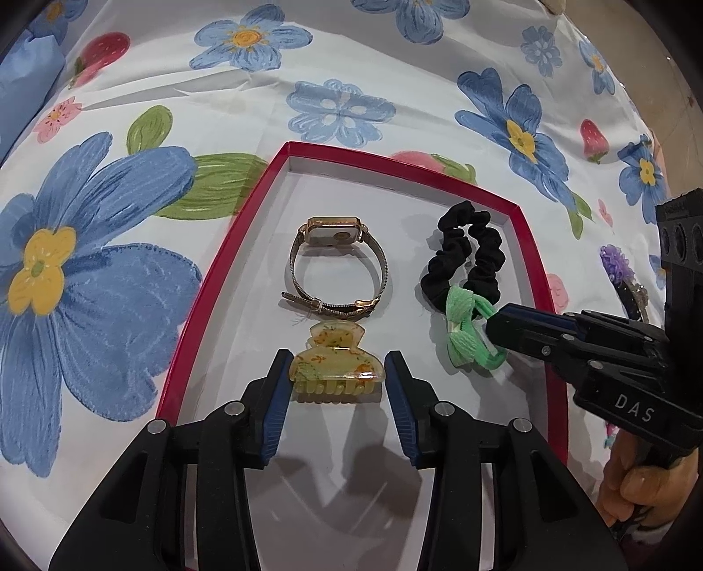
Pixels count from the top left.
Input: Which is nearer in depth, point 190,348 or point 426,216?
Output: point 190,348
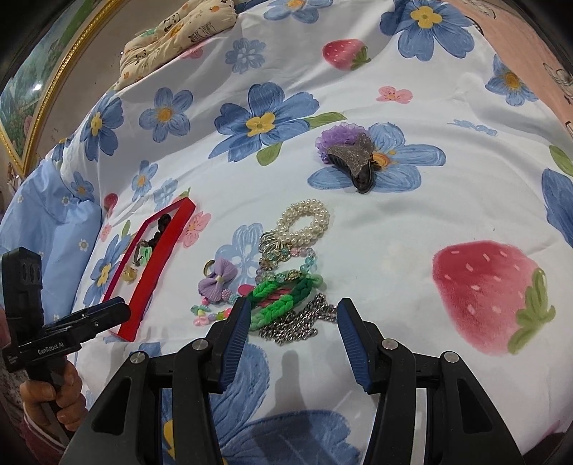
Input: Which is nearer in depth, point 401,148 or point 135,186?
Output: point 401,148
